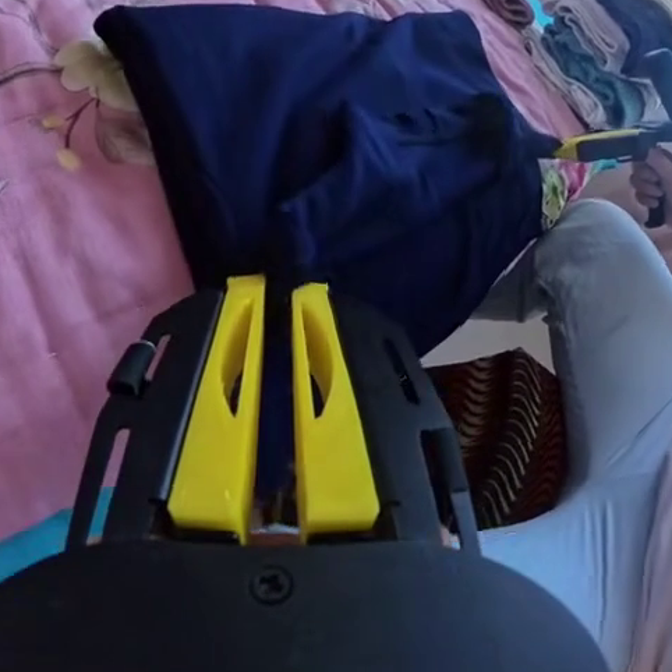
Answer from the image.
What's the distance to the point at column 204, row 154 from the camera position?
18.4 cm

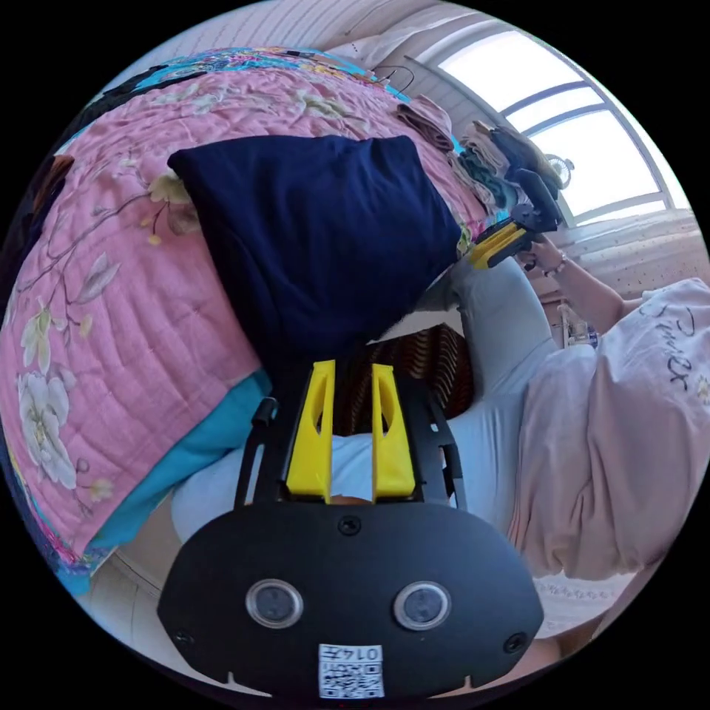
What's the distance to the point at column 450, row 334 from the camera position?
39.5 cm

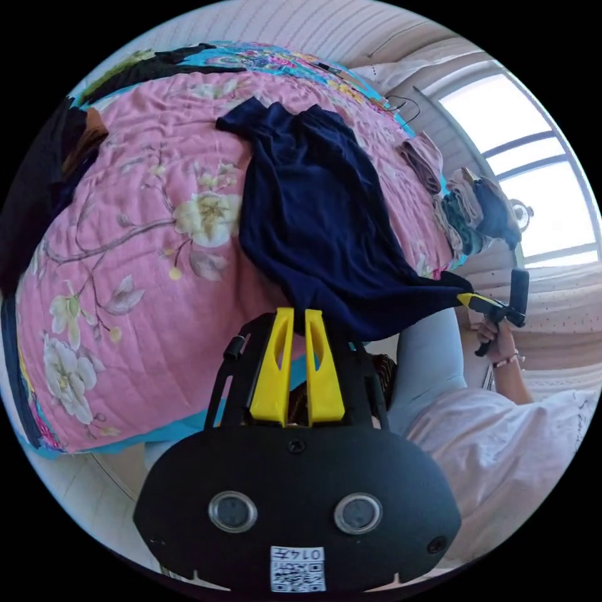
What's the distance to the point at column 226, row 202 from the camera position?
19.1 cm

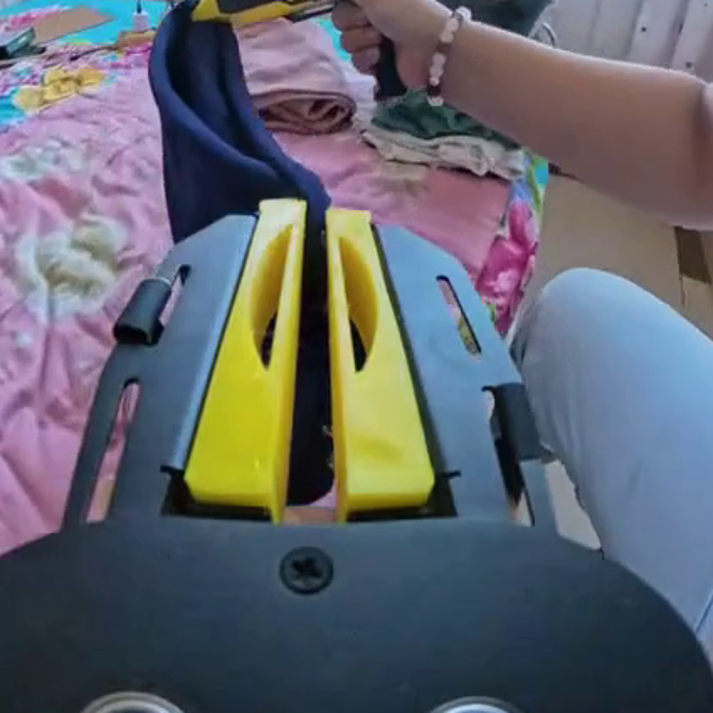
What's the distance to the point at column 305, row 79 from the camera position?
68.7 cm

